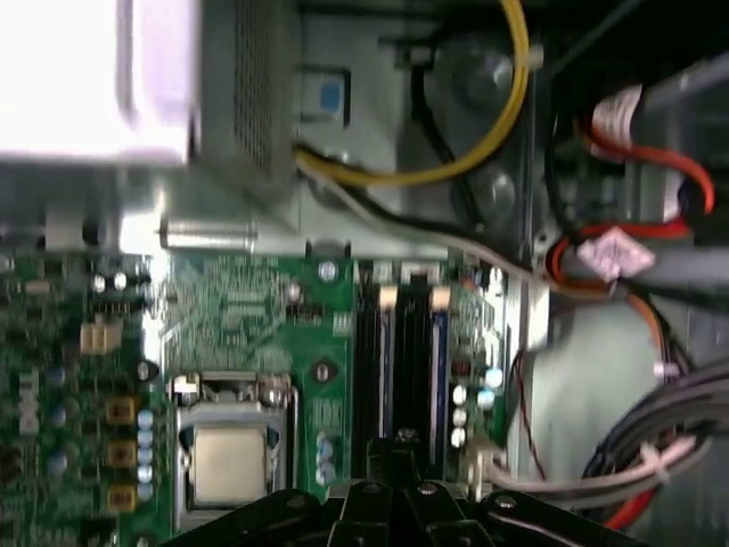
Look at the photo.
Q: green motherboard visible?
A: yes
Q: please estimate depth for the spot at (87, 382)
Use centimeters.
A: 18.7 cm
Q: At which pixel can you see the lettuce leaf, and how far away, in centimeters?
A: lettuce leaf not found
